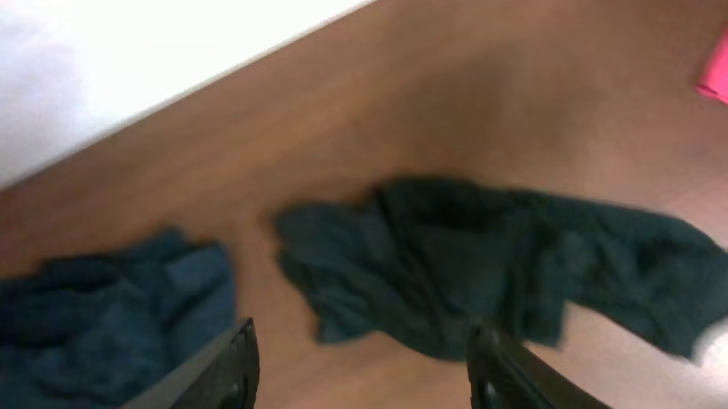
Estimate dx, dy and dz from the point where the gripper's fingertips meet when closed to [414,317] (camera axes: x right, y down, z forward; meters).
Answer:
(0.056, 0.092, 0.316)

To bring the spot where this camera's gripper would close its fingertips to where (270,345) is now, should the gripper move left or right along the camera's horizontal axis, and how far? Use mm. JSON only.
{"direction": "left", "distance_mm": 108}

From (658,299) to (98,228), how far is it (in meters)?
0.67

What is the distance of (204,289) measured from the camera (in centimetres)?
42.4

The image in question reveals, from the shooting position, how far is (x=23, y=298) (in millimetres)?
414

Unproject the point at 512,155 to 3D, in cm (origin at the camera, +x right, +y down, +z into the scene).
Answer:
(17.6, -6.0, 44.1)

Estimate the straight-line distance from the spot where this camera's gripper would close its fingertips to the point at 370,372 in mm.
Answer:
345

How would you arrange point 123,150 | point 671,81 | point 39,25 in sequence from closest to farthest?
1. point 39,25
2. point 671,81
3. point 123,150

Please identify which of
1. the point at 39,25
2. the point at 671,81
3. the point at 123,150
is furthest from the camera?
the point at 123,150

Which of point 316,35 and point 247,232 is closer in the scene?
point 247,232

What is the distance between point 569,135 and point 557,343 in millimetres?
239

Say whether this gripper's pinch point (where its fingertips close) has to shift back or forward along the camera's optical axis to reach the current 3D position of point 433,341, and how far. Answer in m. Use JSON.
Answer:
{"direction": "forward", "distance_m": 0.309}

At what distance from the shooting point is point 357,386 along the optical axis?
403 millimetres

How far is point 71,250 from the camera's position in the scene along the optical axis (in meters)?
0.48

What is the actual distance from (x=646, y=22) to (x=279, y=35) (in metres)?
0.47

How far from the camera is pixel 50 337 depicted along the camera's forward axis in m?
0.39

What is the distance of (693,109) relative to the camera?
0.43 metres

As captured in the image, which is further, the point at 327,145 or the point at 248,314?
the point at 327,145

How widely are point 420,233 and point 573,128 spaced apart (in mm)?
224

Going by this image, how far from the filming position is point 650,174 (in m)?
0.42

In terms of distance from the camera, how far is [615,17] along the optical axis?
0.47 metres

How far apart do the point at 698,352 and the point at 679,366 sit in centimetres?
2.4

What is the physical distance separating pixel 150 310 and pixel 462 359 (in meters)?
0.34

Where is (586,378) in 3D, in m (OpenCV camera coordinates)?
(0.231, 0.181, 0.381)

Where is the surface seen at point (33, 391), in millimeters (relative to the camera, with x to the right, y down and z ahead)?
(-344, 193, 380)

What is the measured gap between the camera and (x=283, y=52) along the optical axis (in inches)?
19.93
